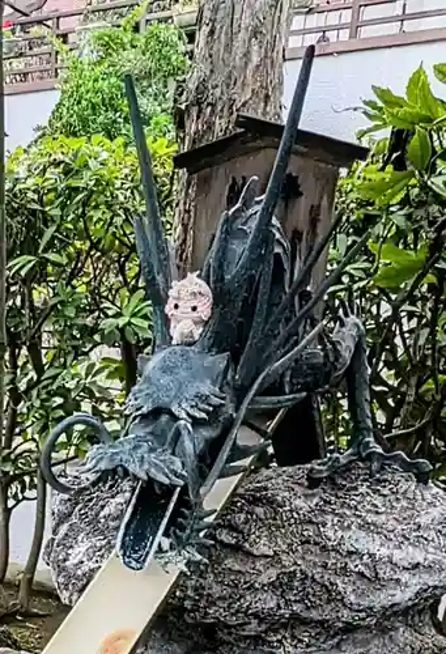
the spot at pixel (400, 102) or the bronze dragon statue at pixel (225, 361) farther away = The spot at pixel (400, 102).
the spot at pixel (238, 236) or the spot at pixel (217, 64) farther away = The spot at pixel (217, 64).
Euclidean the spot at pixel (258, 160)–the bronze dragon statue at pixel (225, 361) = 35 cm.
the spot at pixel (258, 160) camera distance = 172 cm.
